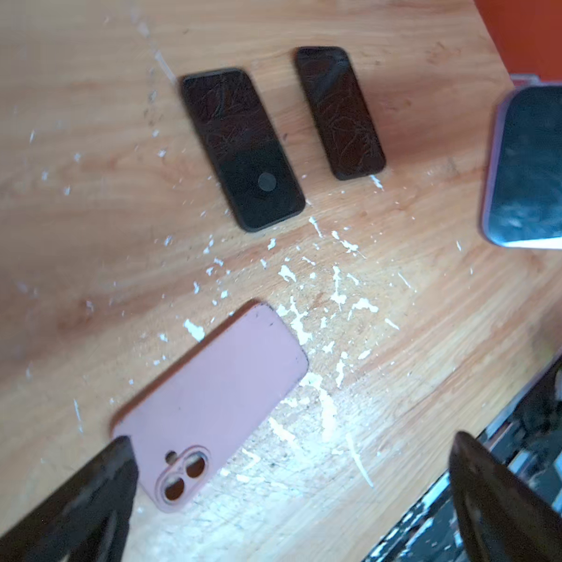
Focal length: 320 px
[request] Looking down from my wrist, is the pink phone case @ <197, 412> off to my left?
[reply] Yes.
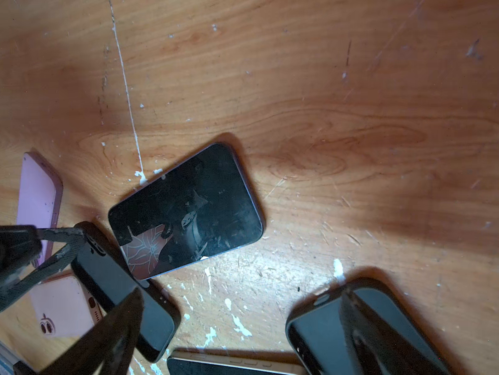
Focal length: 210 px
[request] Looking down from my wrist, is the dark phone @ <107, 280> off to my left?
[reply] Yes.
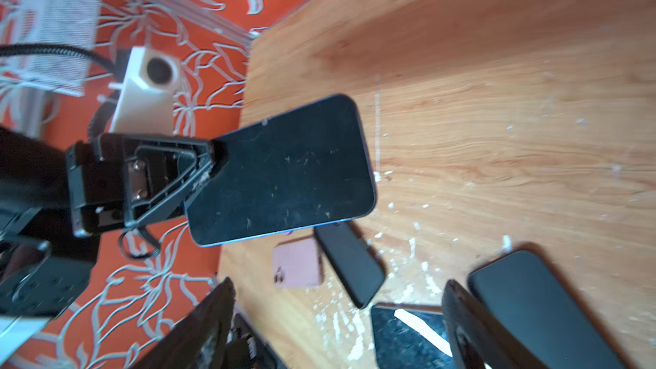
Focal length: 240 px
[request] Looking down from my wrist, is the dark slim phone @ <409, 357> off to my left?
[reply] No.
